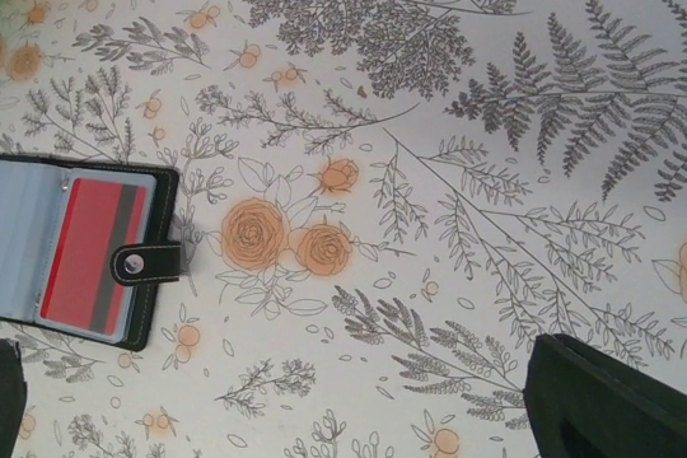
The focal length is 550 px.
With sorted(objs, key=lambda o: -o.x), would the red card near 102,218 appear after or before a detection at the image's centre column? After
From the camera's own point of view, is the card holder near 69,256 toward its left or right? Left
